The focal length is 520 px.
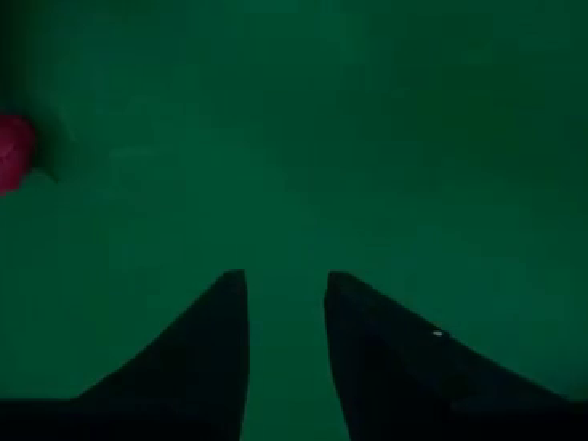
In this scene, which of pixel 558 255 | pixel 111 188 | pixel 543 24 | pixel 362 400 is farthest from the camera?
pixel 111 188

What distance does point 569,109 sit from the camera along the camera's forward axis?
152mm

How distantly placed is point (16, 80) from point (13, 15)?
0.024 m

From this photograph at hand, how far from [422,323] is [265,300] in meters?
0.117

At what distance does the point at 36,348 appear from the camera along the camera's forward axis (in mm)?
229

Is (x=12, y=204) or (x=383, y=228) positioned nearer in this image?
(x=383, y=228)

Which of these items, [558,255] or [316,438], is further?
[316,438]

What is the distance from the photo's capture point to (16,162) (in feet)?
0.600

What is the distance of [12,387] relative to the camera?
0.790ft

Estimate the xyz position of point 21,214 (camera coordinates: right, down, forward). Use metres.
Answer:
(-0.114, -0.003, 0.206)

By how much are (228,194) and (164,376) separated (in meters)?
0.124

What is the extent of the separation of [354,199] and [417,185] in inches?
0.79

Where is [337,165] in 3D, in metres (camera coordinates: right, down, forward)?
(0.014, -0.018, 0.172)

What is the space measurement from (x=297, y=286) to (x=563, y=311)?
8.5 centimetres

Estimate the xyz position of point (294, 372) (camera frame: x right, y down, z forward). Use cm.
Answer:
(-0.1, 5.8, 20.2)

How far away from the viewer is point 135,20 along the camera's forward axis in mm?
169

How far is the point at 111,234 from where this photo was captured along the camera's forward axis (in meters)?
0.200

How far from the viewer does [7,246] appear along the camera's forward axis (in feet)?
0.699

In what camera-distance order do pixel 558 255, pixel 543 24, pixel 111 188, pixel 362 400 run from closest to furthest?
pixel 362 400, pixel 543 24, pixel 558 255, pixel 111 188

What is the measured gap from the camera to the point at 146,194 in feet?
0.625

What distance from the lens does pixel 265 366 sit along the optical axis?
204mm

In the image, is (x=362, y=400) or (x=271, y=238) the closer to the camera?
(x=362, y=400)

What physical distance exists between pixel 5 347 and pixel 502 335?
21.2cm
